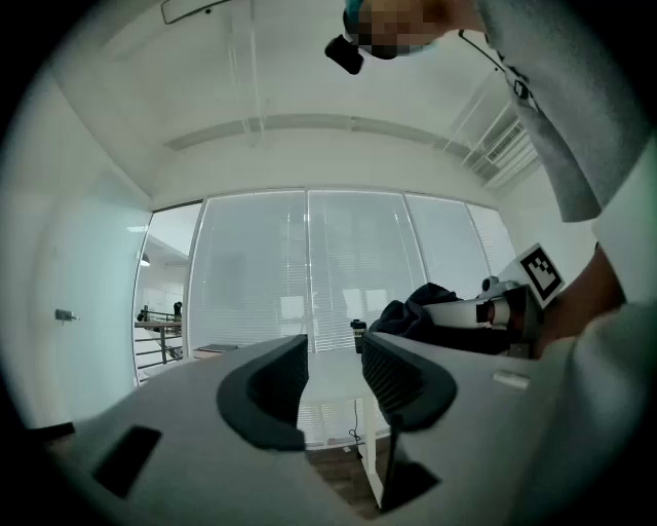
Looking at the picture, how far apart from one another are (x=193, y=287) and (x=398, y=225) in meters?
2.049

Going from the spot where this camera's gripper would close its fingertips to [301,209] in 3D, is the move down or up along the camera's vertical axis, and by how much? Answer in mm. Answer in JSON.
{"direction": "up", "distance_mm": 551}

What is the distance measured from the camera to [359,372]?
61.7 centimetres

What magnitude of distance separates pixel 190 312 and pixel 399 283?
1.868 m

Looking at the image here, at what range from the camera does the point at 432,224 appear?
1.543m

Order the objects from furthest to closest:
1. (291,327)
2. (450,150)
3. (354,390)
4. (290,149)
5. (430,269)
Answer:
1. (450,150)
2. (290,149)
3. (430,269)
4. (291,327)
5. (354,390)

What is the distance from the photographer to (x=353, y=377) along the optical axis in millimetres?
571

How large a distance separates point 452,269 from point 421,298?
1.710m

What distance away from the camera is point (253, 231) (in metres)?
1.318

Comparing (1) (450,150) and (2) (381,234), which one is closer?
(2) (381,234)

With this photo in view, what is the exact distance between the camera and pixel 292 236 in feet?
4.390

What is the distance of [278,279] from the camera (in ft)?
3.983

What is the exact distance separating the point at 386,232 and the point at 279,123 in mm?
2038

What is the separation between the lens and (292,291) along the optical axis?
1.198 meters

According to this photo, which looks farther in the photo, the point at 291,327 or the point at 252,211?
the point at 252,211

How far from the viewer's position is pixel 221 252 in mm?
1231

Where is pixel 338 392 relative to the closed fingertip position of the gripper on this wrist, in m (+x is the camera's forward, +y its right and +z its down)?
(0.342, 0.020, 0.416)

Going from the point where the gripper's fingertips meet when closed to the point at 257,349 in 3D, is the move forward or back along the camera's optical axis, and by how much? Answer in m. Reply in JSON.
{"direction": "back", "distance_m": 0.038}

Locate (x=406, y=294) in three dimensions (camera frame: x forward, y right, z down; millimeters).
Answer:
(1266, 664, 295)

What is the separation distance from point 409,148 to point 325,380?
9.460 ft

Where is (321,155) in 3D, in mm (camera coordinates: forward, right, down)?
(1656, -103, -1268)

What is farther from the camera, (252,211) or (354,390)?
(252,211)

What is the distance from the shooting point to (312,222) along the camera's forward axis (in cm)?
139.9

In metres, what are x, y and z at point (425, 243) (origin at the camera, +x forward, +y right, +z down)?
(1.452, 0.983, -0.174)

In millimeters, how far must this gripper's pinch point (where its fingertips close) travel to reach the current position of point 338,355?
979

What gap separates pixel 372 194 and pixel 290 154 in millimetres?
1090

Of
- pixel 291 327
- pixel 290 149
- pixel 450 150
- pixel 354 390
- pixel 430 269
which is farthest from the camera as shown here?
pixel 450 150
